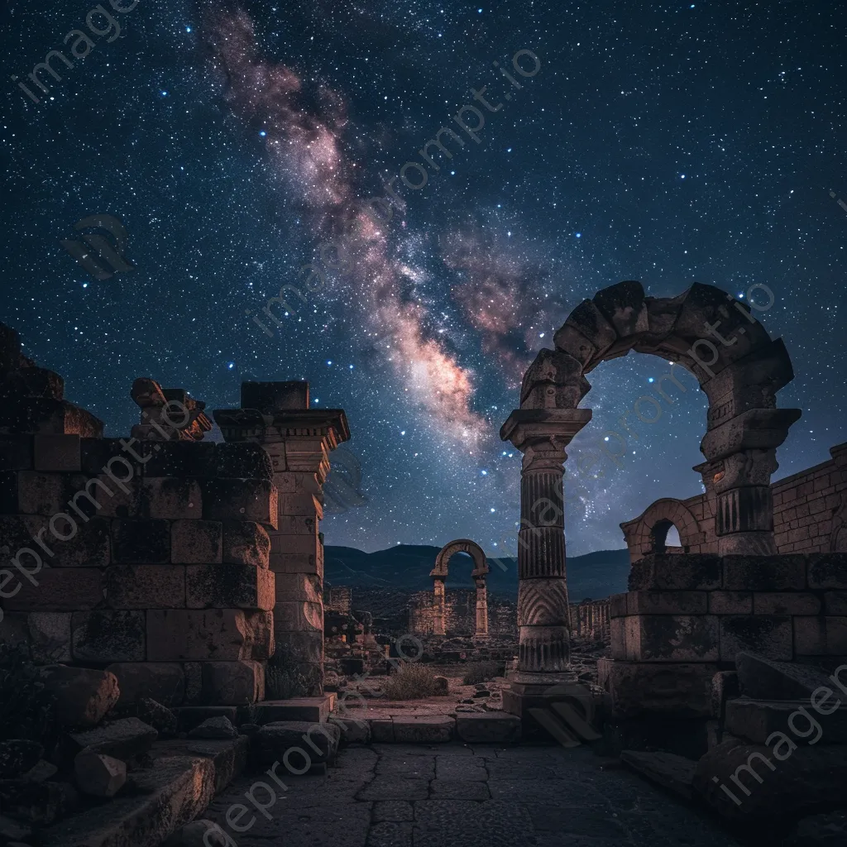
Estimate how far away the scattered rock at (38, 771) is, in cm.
322.9
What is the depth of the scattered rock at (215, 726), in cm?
503.5
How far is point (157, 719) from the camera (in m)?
4.879
